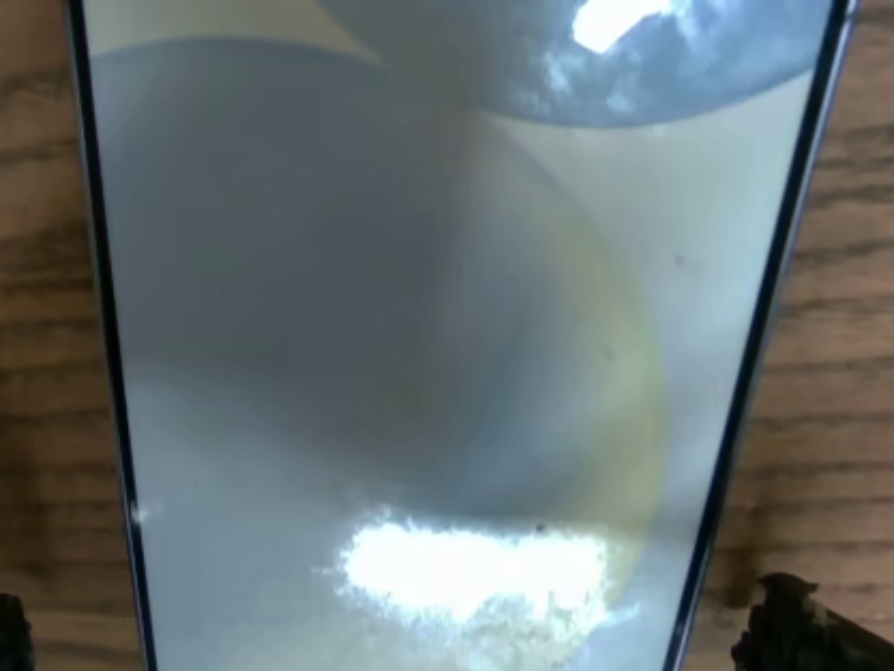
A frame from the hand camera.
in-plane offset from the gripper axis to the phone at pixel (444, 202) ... right: 0.4 in, then up: 2.2 in
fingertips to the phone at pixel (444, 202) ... 2.3 in
